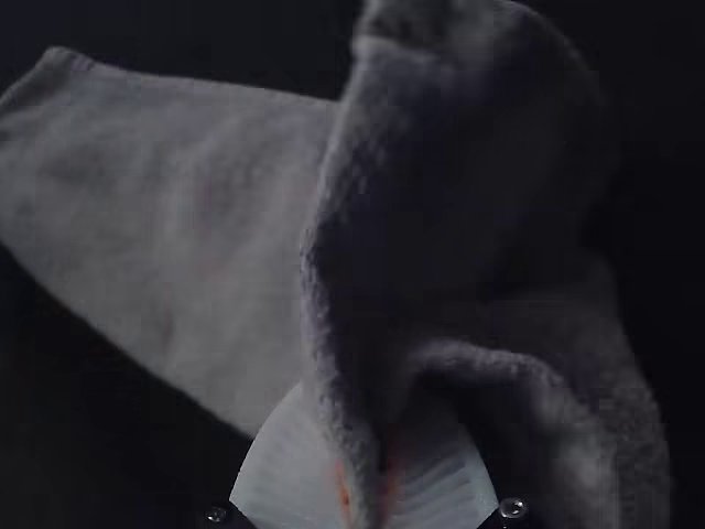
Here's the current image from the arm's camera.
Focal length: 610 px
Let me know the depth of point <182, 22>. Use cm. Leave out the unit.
28.7
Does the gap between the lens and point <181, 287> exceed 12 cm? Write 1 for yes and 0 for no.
1
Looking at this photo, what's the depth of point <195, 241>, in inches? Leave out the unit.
9.1
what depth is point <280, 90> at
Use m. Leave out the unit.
0.242
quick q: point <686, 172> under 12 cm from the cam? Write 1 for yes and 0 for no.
0
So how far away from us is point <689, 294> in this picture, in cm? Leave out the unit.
16.0
